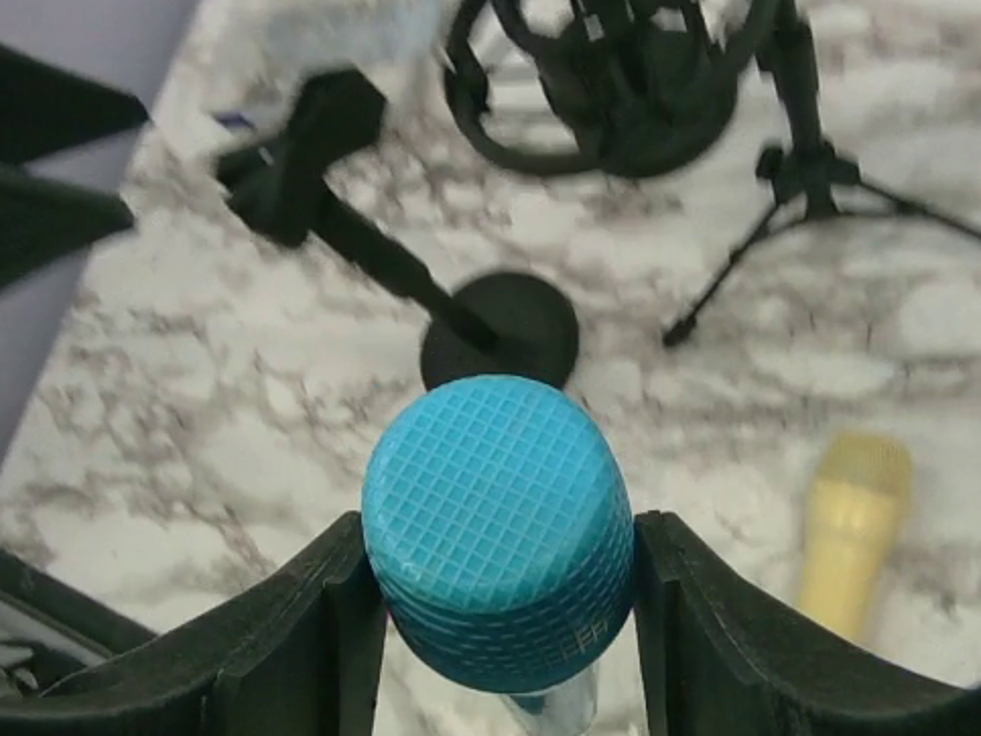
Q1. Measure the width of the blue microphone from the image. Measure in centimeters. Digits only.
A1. 3.9

